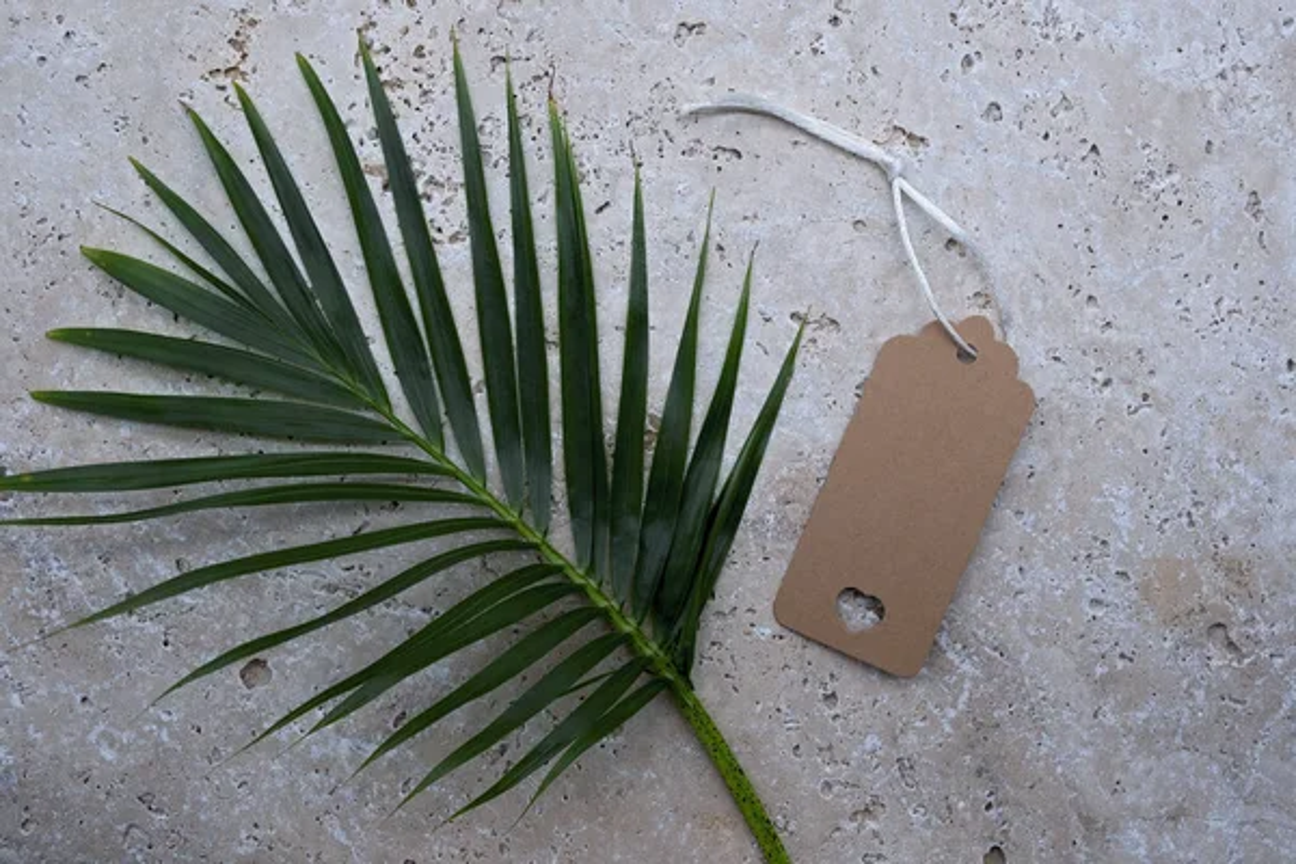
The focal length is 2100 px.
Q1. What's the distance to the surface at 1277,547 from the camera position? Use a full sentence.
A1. Measured from the camera, the surface at 1277,547 is 552 mm away.

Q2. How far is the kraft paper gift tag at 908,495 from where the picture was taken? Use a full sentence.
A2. The z-distance from the camera to the kraft paper gift tag at 908,495 is 538 mm.

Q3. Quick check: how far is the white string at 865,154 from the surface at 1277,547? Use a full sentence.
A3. The real-world distance between the white string at 865,154 and the surface at 1277,547 is approximately 150 mm.

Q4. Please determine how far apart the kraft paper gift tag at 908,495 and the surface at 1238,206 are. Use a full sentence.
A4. Measured in 3D, the distance from the kraft paper gift tag at 908,495 to the surface at 1238,206 is 118 mm.

